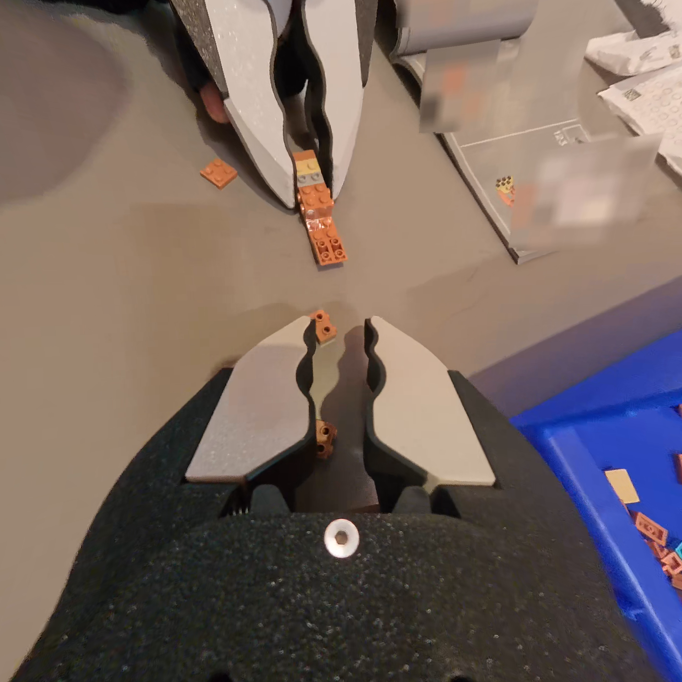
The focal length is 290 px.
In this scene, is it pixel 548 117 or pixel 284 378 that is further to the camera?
pixel 548 117

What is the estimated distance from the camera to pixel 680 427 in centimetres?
16.6

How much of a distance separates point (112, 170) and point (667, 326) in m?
0.364

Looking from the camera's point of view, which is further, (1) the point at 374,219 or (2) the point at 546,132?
(2) the point at 546,132

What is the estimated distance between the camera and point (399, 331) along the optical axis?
0.376ft

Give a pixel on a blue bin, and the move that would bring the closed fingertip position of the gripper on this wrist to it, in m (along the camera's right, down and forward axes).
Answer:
(590,461), offset (0.090, 0.053, -0.041)

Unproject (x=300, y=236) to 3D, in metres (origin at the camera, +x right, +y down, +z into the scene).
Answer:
(-0.025, -0.064, 0.175)

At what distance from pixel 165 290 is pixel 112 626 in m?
0.147

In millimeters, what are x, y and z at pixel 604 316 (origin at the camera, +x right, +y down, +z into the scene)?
(170, -16, 184)

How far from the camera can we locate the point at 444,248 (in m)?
0.185

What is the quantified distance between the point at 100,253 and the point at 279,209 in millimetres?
102

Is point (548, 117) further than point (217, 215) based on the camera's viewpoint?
Yes

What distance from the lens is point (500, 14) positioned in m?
0.224

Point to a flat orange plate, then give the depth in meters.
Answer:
(218, 173), 0.176 meters

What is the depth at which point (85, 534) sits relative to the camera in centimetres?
12.0

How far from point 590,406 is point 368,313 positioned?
104 millimetres

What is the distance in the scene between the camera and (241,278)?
16.2cm

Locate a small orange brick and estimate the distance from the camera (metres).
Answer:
(323, 326), 0.154 metres

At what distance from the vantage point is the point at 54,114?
17.7 centimetres

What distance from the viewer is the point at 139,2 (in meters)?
0.207
